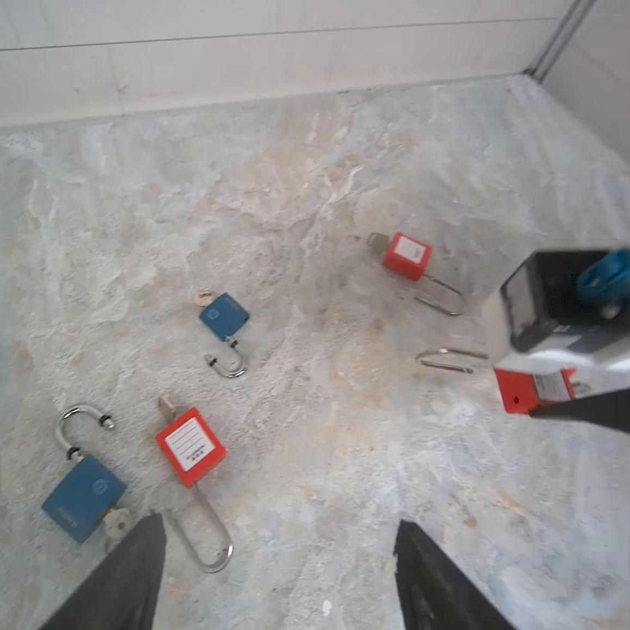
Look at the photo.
From the viewpoint of this photo, the small blue padlock at (91, 488) is 27.2 centimeters away.
To be level with the white sticker at (189, 443), the gripper must still advance 16.0 centimeters.
The left/right gap between the gripper fingers and the white sticker at (189, 443) measures 6.8 centimeters left.
Centering the tool tip on the small blue padlock at (91, 488) calls for a sideways translation of 13.6 centimeters left.
